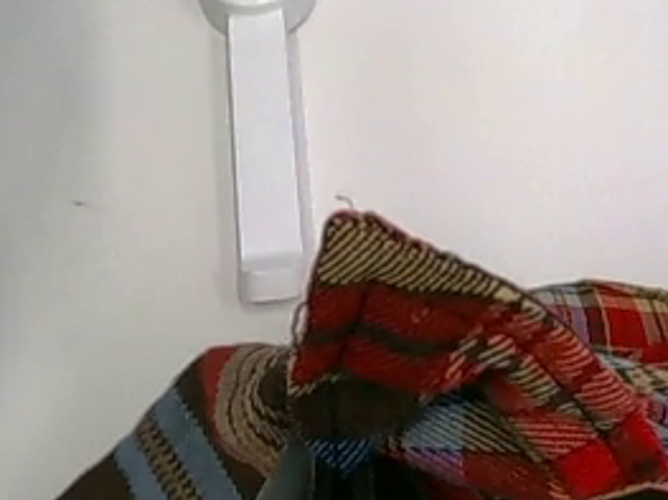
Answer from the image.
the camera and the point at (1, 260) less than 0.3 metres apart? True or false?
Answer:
False.
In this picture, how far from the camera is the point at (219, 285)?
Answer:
0.470 metres.
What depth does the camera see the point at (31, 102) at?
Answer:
0.518 metres.
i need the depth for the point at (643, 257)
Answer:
0.472 metres.
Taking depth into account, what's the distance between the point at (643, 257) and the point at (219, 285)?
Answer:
0.203 metres.
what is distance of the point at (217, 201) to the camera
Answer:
0.489 metres.
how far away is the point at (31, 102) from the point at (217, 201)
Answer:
0.114 metres.
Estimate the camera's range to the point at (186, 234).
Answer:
0.482 metres.
